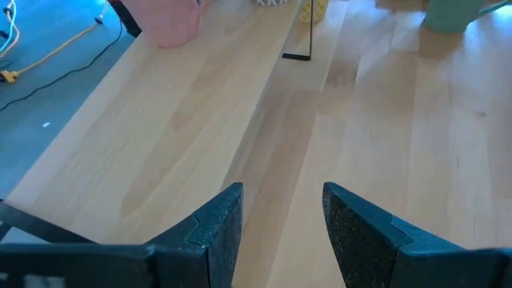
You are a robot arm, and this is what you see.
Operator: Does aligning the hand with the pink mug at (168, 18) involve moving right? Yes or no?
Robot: no
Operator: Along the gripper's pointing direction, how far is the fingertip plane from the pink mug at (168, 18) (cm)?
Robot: about 21.5 centimetres
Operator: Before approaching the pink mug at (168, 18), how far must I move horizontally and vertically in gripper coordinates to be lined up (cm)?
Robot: left by 10.9 centimetres, up by 9.1 centimetres
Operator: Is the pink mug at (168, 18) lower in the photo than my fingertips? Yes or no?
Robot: no
